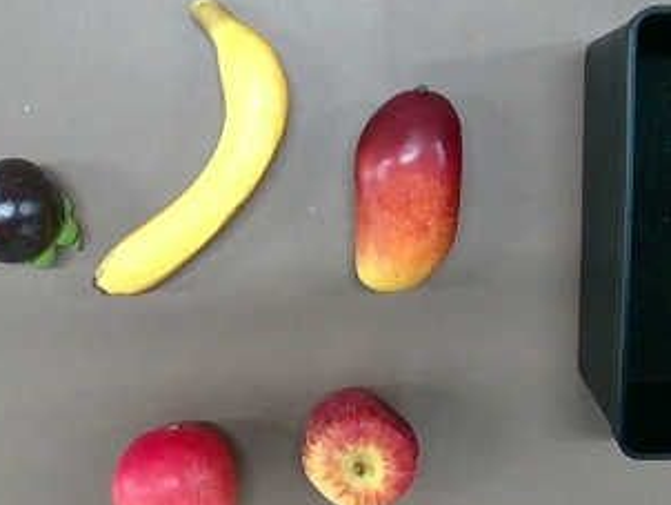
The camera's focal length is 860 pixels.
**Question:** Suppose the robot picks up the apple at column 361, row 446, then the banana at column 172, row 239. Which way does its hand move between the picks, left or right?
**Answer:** Left.

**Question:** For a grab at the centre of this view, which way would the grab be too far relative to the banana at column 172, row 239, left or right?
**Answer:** Right.

